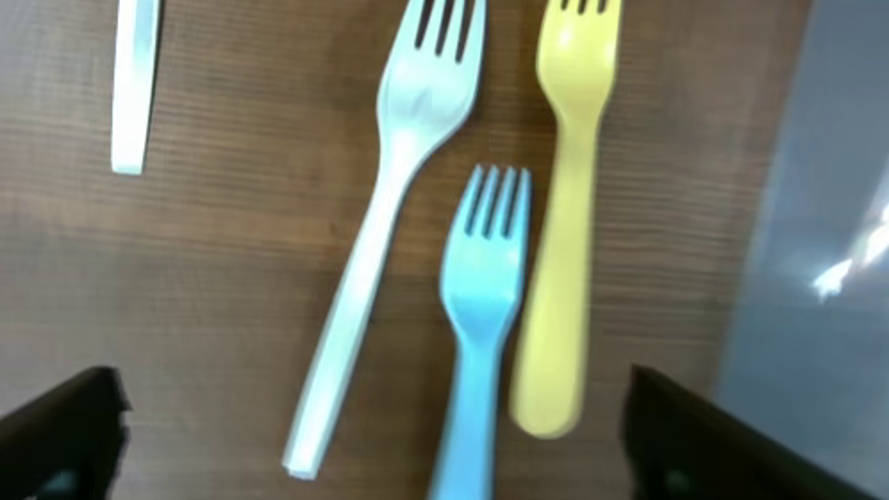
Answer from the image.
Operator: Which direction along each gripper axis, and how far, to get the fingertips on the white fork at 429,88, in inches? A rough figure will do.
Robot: Travel 1in to the right, 1in up and 4in forward.
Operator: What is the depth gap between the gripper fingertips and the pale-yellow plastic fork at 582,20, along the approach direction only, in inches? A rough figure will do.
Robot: Around 4in to go.
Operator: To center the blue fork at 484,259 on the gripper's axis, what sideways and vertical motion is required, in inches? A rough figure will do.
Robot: To center the blue fork at 484,259 on the tool axis, the gripper moves 1in to the right and 1in down.
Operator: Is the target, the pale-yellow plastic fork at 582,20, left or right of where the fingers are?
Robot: The answer is right.
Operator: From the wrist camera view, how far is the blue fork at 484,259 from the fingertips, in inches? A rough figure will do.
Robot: The fingertips are 4in from the blue fork at 484,259.
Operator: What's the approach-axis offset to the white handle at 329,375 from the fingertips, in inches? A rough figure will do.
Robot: Looks like 3in.
